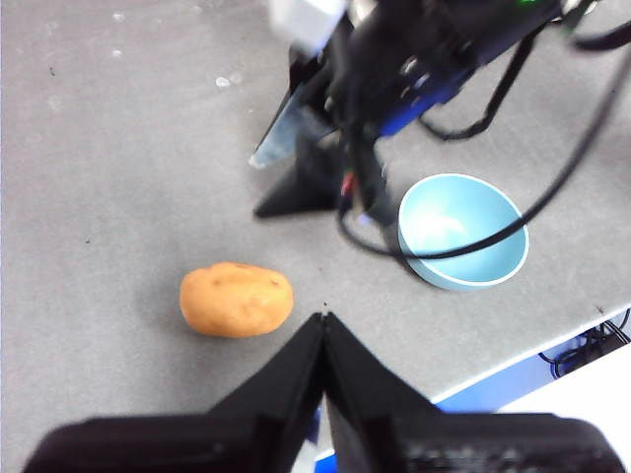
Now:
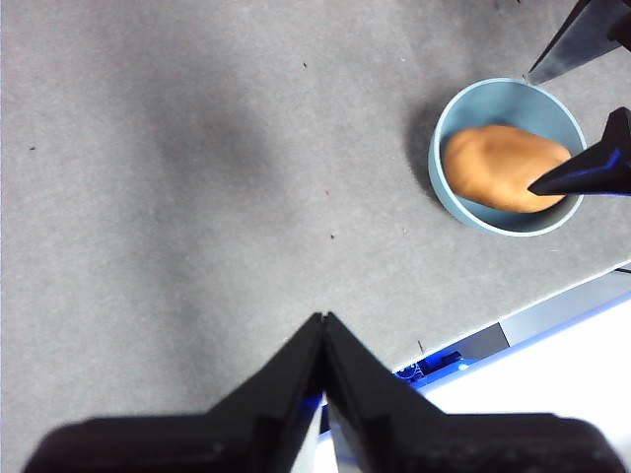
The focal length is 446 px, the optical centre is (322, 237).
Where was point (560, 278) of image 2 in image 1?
[531, 337]
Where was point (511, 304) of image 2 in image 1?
[489, 360]
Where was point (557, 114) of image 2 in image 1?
[497, 199]
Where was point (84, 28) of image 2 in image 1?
[137, 160]
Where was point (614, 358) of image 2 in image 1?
[596, 409]
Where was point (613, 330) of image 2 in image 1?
[590, 383]
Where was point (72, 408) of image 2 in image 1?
hidden
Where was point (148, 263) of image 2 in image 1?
[170, 328]
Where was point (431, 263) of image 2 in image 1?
[412, 325]
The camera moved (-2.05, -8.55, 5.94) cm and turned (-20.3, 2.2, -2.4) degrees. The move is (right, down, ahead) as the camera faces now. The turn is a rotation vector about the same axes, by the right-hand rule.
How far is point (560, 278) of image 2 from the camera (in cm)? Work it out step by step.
In image 1: (531, 337)
Lens distortion: small
Without the rotation = (531, 337) rotated by (20.3, -2.2, 2.4) degrees = (506, 185)
Parallax in y = 185 - 278 = -93 px
Pixels from centre = 185 - 237 = -52 px
Depth = (focal length × move down - pixels from centre × move ahead) / parallax = (446 × (-8.55) - (-52) × 5.94) / (-93) = (-3813.3 - (-308.88)) / (-93) = -3504.42 / (-93) = 37.7 cm
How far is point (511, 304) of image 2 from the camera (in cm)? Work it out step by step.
In image 1: (489, 360)
Lens distortion: small
Without the rotation = (489, 360) rotated by (20.3, -2.2, 2.4) degrees = (462, 205)
Parallax in y = 205 - 304 = -99 px
Pixels from centre = 205 - 237 = -32 px
Depth = (focal length × move down - pixels from centre × move ahead) / parallax = (446 × (-8.55) - (-32) × 5.94) / (-99) = (-3813.3 - (-190.08)) / (-99) = -3623.22 / (-99) = 36.6 cm
